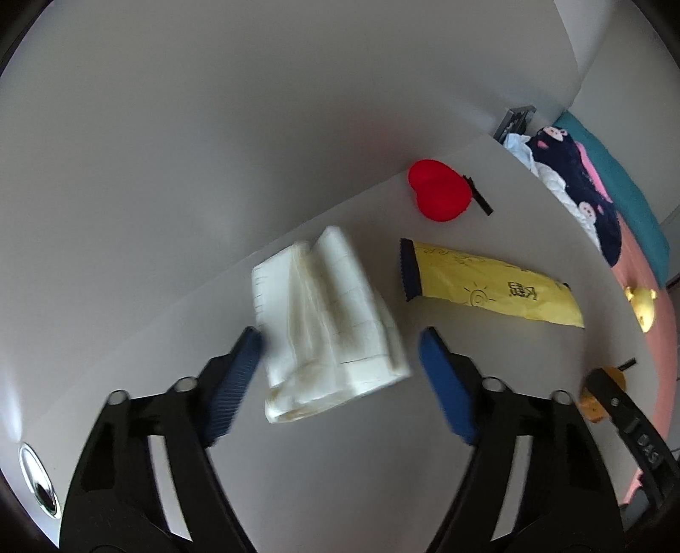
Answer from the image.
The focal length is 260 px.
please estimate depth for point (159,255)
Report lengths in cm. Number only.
9.7
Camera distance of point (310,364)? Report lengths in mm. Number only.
98
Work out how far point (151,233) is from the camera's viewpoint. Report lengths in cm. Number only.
8.6
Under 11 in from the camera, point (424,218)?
yes
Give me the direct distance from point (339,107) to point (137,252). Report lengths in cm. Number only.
11.1
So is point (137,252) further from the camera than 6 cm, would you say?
yes
